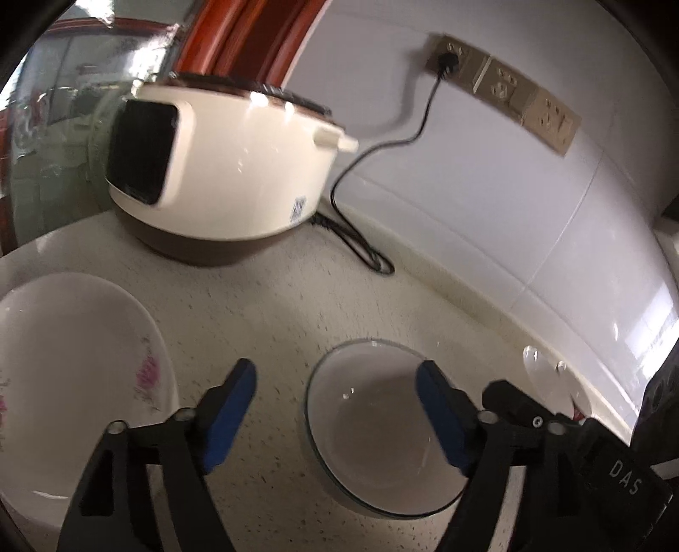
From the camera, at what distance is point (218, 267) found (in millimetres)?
235

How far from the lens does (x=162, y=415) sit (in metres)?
0.088

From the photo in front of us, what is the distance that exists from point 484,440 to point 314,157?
0.242m

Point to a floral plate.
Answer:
(77, 374)

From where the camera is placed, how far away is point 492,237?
13.45 inches

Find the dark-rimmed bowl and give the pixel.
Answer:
(382,429)

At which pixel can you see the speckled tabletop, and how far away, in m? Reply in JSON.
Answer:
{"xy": [272, 314], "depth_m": 0.220}

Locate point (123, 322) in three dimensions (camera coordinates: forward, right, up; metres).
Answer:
(0.113, -0.120, -0.018)

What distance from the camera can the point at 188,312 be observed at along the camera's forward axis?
181 mm

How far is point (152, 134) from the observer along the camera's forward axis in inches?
5.04

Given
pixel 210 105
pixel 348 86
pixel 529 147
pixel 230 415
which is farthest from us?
pixel 348 86

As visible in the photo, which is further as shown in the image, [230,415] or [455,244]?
[455,244]

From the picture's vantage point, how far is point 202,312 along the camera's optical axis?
0.616 ft

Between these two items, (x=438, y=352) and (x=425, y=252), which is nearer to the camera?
(x=438, y=352)

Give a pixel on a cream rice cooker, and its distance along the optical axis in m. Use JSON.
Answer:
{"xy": [221, 170], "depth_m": 0.161}

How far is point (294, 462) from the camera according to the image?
13.0 centimetres

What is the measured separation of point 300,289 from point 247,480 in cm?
18.5

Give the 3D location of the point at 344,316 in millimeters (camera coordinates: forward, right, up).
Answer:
(258, 9, -25)

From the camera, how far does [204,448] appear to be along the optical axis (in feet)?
0.198

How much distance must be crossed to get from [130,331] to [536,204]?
478 millimetres

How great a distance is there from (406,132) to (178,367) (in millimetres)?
402
